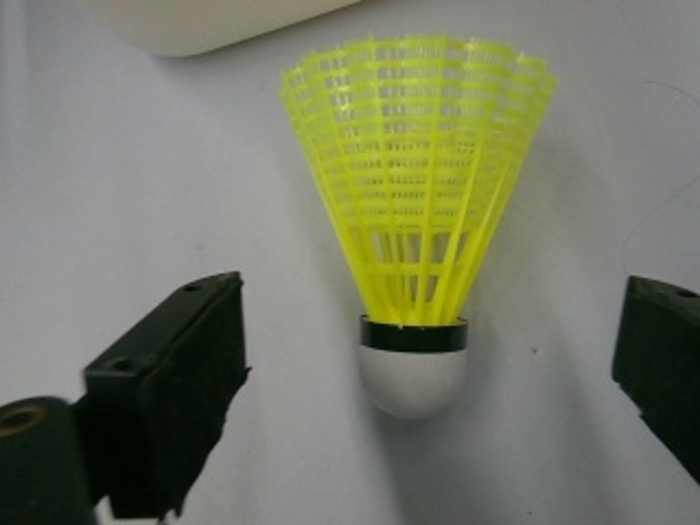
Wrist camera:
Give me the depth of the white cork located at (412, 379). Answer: 109 mm
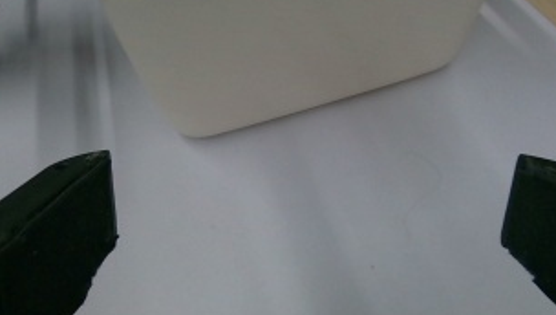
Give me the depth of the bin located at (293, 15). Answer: 213 mm
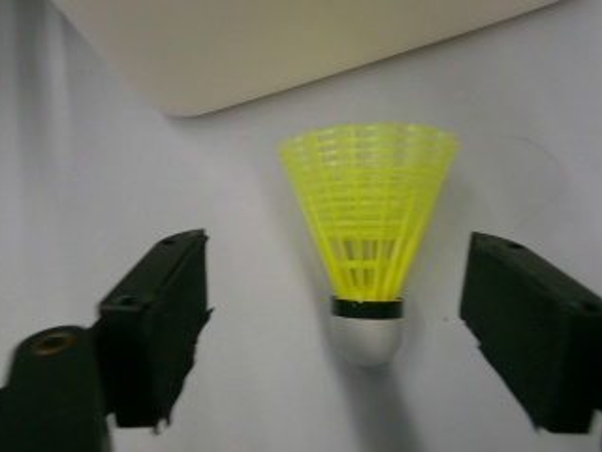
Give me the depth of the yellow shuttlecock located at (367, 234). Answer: 139 mm
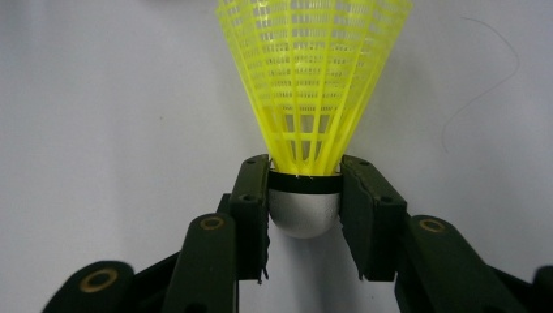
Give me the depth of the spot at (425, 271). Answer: 55 mm
